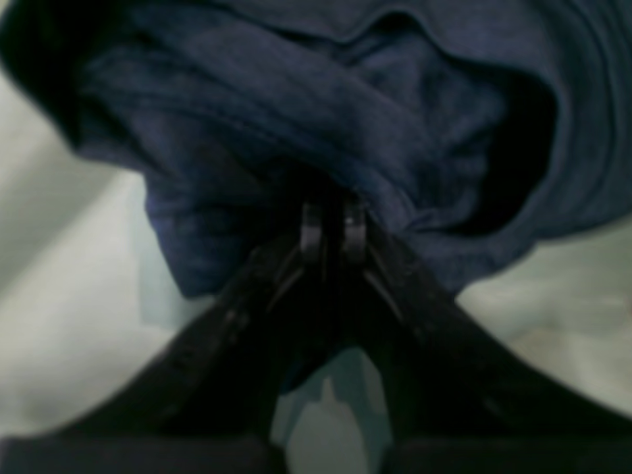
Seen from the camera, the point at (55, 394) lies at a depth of 0.114 metres.
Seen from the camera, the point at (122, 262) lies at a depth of 0.117 metres.
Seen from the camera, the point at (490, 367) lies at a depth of 0.057 metres.
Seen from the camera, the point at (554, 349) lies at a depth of 0.127 metres.
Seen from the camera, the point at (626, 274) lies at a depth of 0.129 metres.
